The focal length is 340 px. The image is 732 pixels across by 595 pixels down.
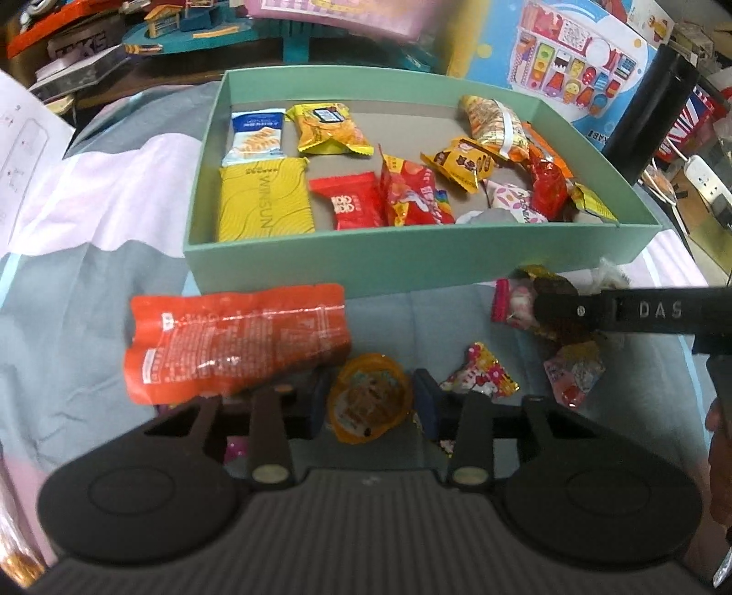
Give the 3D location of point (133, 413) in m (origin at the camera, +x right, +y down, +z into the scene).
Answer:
(-0.122, 0.062, 0.137)

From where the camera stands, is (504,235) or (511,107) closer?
(504,235)

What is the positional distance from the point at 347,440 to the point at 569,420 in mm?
98

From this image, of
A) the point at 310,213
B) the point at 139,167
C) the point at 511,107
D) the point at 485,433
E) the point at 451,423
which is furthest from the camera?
the point at 511,107

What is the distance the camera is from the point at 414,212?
0.192 m

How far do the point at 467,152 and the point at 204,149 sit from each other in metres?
0.202

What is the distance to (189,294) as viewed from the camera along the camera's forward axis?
185mm

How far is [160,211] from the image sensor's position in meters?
0.209

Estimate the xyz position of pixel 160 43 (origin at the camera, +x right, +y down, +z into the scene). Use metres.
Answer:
(-0.263, -0.314, 0.278)

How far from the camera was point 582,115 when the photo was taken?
1.328 ft

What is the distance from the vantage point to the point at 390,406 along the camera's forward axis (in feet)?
0.490

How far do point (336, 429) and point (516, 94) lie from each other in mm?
422

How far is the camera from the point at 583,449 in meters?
0.060

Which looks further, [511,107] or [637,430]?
[511,107]

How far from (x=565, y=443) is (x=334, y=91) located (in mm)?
356

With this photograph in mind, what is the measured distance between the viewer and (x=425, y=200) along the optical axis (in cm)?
20.4

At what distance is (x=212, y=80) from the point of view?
35.3cm
